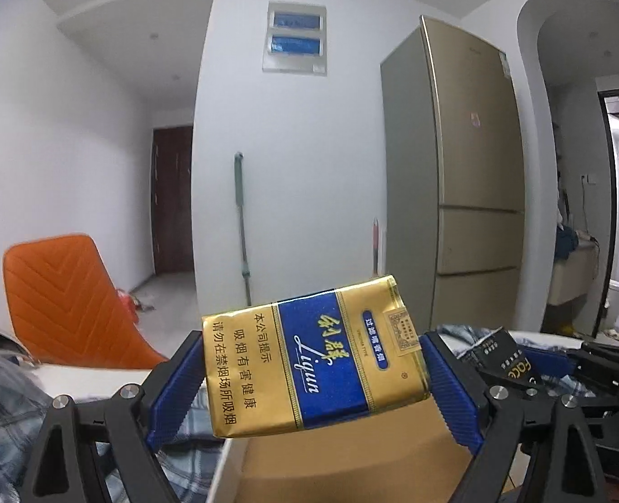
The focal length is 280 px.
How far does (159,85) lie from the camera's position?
2565 mm

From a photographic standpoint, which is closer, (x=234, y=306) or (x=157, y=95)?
(x=234, y=306)

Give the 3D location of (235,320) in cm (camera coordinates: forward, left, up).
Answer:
(11.3, 3.1, -2.9)

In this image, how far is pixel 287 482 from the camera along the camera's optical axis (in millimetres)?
165

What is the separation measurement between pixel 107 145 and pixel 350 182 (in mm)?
2561

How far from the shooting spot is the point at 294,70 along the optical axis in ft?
3.91

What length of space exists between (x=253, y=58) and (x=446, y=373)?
1.51 metres

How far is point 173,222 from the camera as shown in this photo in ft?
11.98

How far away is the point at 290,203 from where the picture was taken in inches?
51.05

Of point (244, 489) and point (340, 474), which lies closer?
point (244, 489)

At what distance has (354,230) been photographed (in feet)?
4.50

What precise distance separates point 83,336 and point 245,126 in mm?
1100

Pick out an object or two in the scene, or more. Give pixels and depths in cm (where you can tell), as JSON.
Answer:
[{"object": "open cardboard box", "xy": [350, 472], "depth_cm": 17.7}, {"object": "orange chair", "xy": [69, 300]}, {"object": "gold refrigerator", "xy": [463, 164], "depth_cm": 88.4}]

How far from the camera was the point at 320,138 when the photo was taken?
1274 mm

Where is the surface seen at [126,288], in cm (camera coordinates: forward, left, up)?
(272.6, 213.8, -42.5)

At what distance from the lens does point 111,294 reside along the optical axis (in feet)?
2.24

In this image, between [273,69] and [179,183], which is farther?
[179,183]

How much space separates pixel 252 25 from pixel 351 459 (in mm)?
1701
